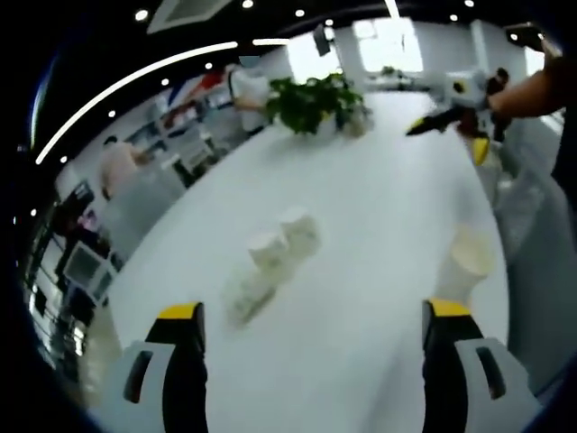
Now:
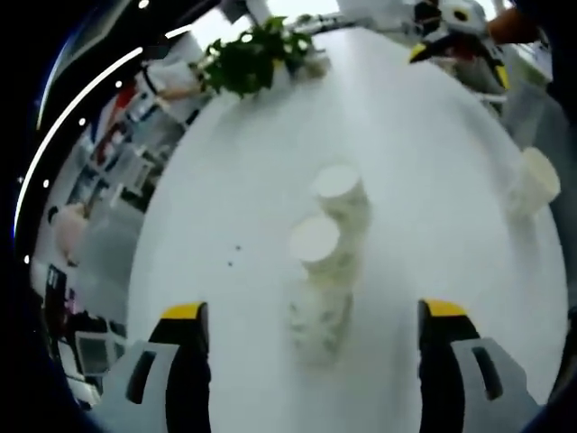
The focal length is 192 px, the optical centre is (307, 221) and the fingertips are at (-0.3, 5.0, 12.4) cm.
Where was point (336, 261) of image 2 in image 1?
[268, 260]
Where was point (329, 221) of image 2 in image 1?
[283, 238]
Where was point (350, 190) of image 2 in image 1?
[297, 222]
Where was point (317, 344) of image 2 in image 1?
[232, 301]
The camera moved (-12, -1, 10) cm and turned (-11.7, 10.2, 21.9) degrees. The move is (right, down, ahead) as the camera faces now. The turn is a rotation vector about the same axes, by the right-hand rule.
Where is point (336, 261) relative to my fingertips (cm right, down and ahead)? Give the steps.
Match in image 1: (268, 260)
Lens distortion: small
With the camera's turn undone = (268, 260) rotated by (11.7, -10.2, -21.9) degrees = (244, 240)
Parallax in x = 244 − 336 = -92 px
Pixels from centre = 244 − 307 = -63 px
Depth = (focal length × move right − pixels from centre × move ahead) ÷ parallax = (192 × (-12) − (-63) × 10) ÷ (-92) = (-2304 − (-630)) ÷ (-92) = -1674 ÷ (-92) = 18.2 cm
Right of the camera = (x − centre x) × depth ÷ focal length = (336 − 307) × 18.2 ÷ 192 = 2.7 cm
Down from the camera = (y − centre y) × depth ÷ focal length = (261 − 221) × 18.2 ÷ 192 = 3.8 cm
From the fingertips = (right, down, depth) − fingertips = (2.7, 3.8, 18.2) − (-0.3, 5.0, 12.4) = (3.0, -1.2, 5.8) cm
Between the fingers? no
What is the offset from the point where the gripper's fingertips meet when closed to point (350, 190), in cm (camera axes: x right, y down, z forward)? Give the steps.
Match in image 1: (297, 222)
Lens distortion: small
With the camera's turn undone = (297, 222) rotated by (11.7, -10.2, -21.9) degrees = (256, 193)
Parallax in x = 256 − 350 = -94 px
Pixels from centre = 256 − 307 = -51 px
Depth = (focal length × move right − pixels from centre × move ahead) ÷ parallax = (192 × (-12) − (-51) × 10) ÷ (-94) = (-2304 − (-510)) ÷ (-94) = -1794 ÷ (-94) = 19.1 cm
Right of the camera = (x − centre x) × depth ÷ focal length = (350 − 307) × 19.1 ÷ 192 = 4.3 cm
Down from the camera = (y − centre y) × depth ÷ focal length = (190 − 221) × 19.1 ÷ 192 = -3.1 cm
From the fingertips = (right, down, depth) − fingertips = (4.3, -3.1, 19.1) − (-0.3, 5.0, 12.4) = (4.6, -8.1, 6.7) cm
Between the fingers? no
